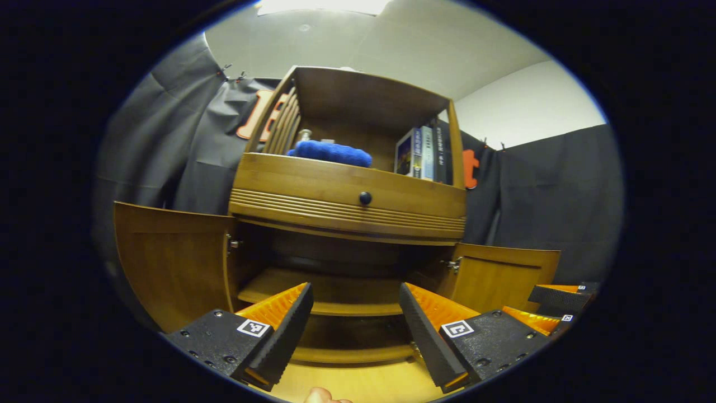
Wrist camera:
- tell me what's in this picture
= a wooden cabinet with its lower doors swung open, books and a fuzzy blue thing on top, dark curtains behind it, and black and orange gripper jaws in front.
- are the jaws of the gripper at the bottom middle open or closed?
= they're open
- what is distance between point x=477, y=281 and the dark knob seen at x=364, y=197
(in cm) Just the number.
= 30.3
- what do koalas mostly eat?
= koalas mostly eat eucalyptus leaves.
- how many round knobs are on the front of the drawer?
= just one
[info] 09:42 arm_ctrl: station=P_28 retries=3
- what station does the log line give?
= the log line gives the station as P_28.
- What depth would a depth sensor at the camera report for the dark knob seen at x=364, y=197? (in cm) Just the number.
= 32.9
